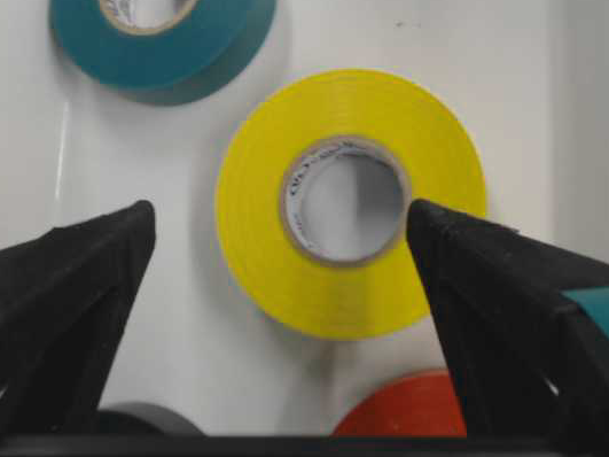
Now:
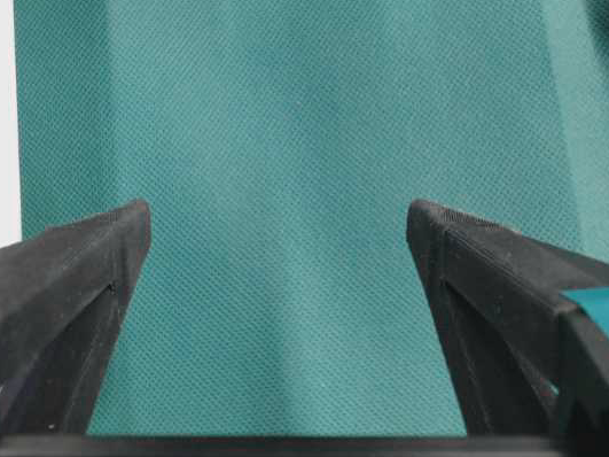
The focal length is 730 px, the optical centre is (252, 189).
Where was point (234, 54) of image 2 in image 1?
out of view
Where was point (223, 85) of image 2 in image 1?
out of view
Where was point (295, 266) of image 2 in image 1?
out of view
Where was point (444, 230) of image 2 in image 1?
on the gripper
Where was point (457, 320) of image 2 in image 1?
on the gripper
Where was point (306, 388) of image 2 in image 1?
out of view
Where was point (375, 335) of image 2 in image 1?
out of view
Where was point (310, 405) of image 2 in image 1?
out of view
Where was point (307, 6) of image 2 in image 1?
out of view
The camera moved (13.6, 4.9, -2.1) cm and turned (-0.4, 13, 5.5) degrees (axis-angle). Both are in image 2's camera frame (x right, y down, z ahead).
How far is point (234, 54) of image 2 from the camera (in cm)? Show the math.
Match in image 1: out of view, so can't triangulate
Depth by eye ≈ 22.0 cm
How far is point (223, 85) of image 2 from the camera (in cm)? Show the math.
Match in image 1: out of view, so can't triangulate
Depth by eye ≈ 21.9 cm
